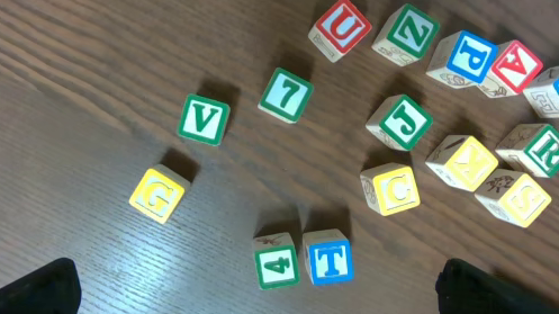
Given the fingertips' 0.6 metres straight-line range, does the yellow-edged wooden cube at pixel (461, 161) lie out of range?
Nope
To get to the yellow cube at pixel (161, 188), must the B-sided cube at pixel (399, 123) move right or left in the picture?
left
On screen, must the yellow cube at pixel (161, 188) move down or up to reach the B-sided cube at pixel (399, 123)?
up
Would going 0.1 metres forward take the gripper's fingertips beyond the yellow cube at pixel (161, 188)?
Nope
